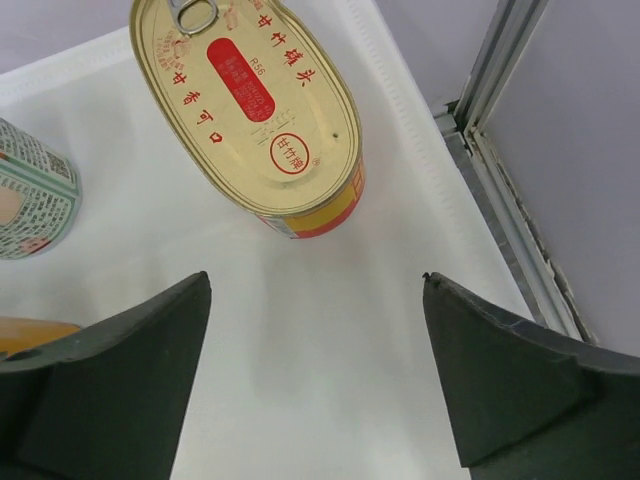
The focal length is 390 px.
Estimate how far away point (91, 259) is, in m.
0.20
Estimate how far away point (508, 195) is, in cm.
53.4
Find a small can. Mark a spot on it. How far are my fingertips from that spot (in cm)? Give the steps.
Where the fingertips would meet: pixel (315, 285), depth: about 14.9 cm
Small can: pixel (254, 99), depth: about 17.1 cm
Forward = object depth - fingertip depth = 17.1 - 14.9 = 2.2 cm
Right of the fingertips: about -2.7 cm
Down from the fingertips: about -7.9 cm
Straight-line distance = sqrt(forward^2 + right^2 + down^2) = sqrt(2.2^2 + (-2.7)^2 + (-7.9)^2) = 8.6 cm
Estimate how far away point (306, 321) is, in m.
0.18
